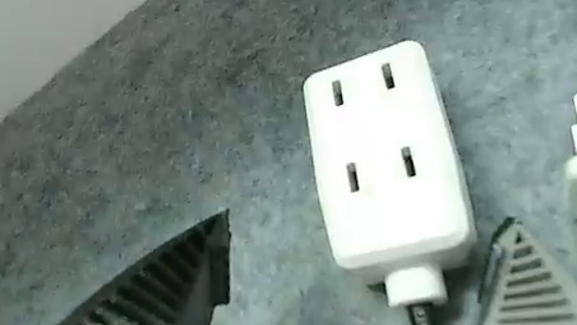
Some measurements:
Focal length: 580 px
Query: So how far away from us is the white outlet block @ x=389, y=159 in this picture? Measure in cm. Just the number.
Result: 11
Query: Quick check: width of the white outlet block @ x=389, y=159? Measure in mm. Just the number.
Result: 28
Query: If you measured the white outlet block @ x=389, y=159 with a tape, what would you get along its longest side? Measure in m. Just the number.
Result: 0.05
